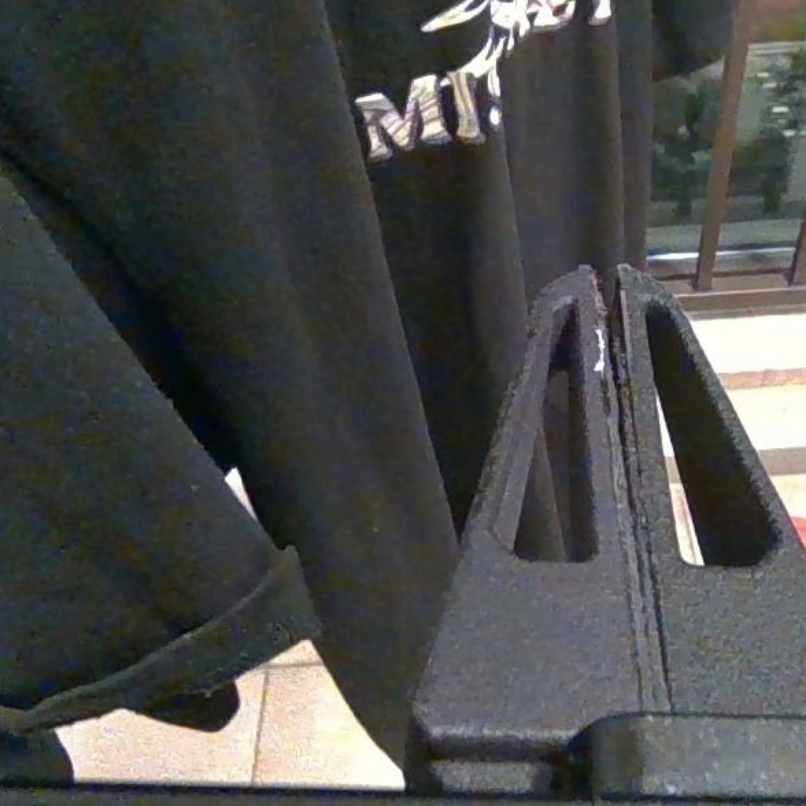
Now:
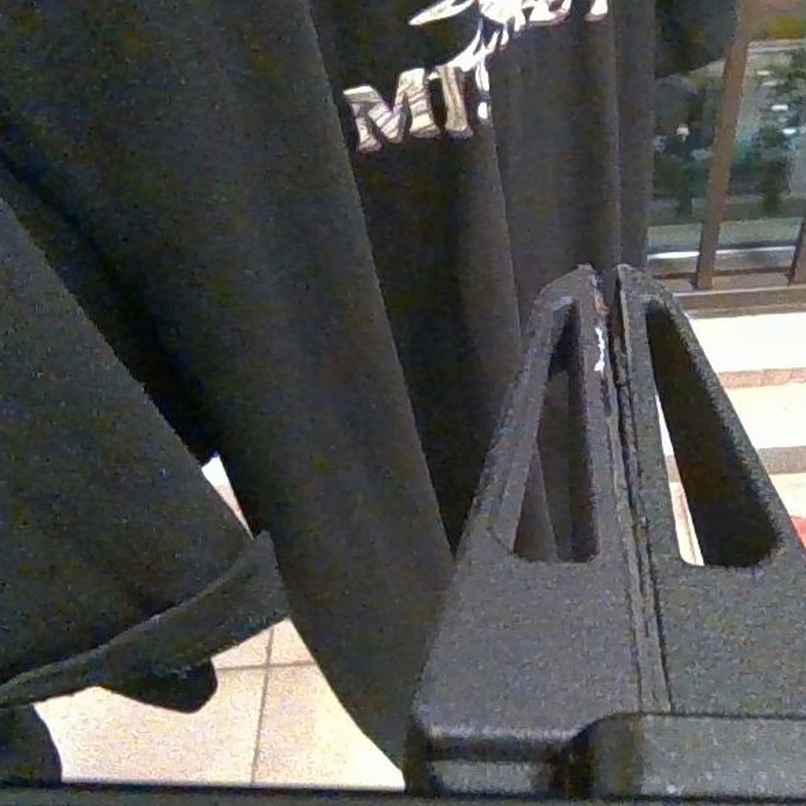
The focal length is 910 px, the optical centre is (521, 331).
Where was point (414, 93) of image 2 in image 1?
[426, 100]
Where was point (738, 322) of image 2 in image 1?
[738, 323]
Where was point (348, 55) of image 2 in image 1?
[362, 63]
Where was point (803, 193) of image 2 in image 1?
[803, 195]
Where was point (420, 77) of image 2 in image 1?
[431, 83]
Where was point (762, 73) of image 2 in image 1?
[762, 75]
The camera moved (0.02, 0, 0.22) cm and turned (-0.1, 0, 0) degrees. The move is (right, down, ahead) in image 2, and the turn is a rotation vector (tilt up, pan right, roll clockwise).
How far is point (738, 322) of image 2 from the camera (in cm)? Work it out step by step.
In image 1: (738, 323)
Lens distortion: small
With the camera's turn undone = (738, 323) rotated by (0.1, 0, 0) degrees = (738, 321)
Disparity in y = 321 − 322 = -1 px, too small to triangulate
Estimated depth ≈ 118.9 cm
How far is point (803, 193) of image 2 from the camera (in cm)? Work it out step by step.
In image 1: (803, 195)
Lens distortion: small
With the camera's turn undone = (803, 195) rotated by (0.1, 0, 0) degrees = (803, 193)
Disparity in x = 803 − 803 = 0 px, too small to triangulate
Estimated depth ≈ 111.2 cm
